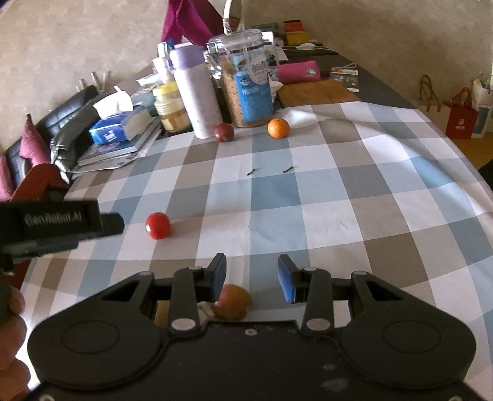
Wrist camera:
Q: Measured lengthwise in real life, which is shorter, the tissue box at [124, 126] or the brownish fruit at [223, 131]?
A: The brownish fruit
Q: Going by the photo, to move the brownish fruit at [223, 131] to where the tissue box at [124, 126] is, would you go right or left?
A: Left
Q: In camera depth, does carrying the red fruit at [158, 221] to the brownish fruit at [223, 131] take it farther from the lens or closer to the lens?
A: Farther
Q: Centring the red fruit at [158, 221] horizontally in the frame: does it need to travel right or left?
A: Right
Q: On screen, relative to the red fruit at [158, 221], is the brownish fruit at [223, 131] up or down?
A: Up
